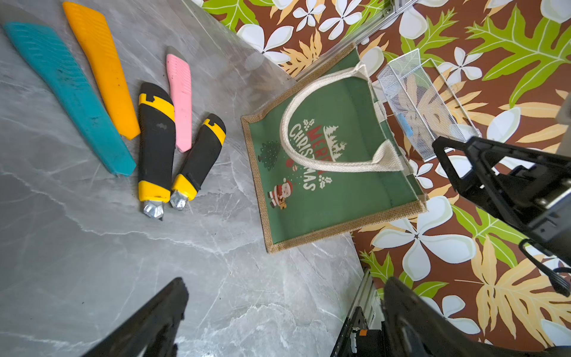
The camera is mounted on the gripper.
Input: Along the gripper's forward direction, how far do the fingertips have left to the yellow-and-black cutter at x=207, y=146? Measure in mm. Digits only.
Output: 214
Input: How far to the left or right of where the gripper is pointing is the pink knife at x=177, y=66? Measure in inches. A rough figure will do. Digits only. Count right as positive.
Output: -6
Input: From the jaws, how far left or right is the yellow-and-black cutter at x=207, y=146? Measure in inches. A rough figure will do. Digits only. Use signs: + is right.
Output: -4
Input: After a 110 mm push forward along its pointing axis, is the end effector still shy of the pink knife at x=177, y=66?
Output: yes
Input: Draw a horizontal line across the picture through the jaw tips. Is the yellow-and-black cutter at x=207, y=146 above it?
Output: yes
